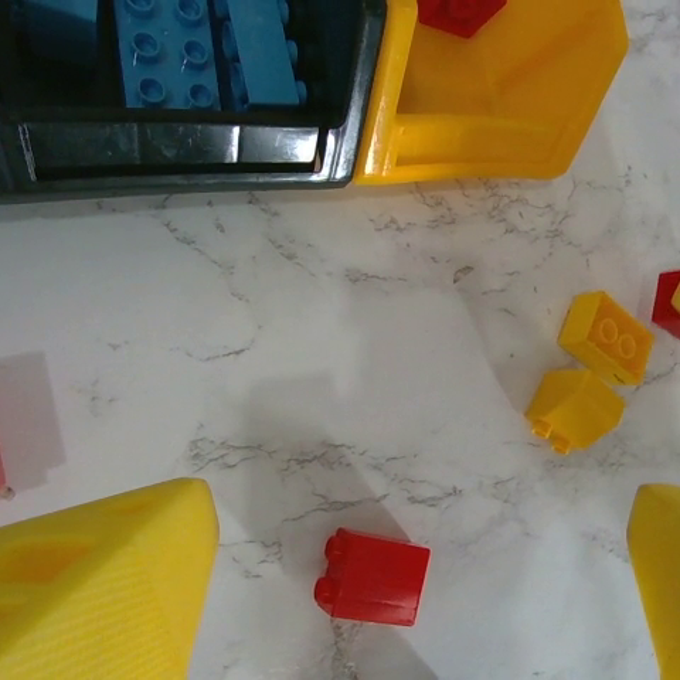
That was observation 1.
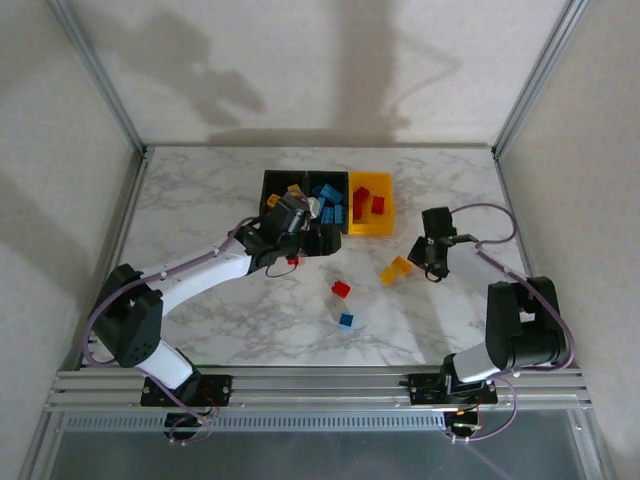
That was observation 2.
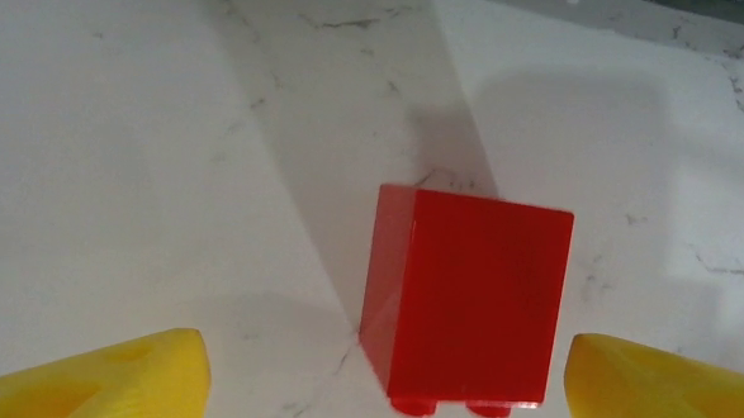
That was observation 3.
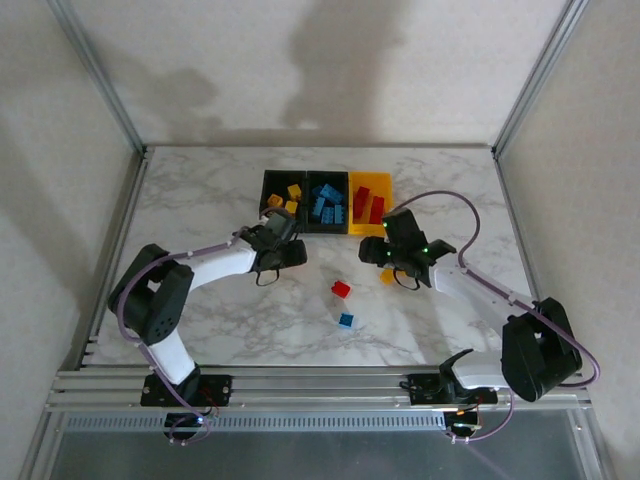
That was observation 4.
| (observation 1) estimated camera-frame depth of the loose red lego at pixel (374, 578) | 22.1 centimetres |
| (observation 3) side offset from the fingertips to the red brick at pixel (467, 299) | right: 1.4 centimetres |
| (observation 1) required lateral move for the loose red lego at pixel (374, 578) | left |
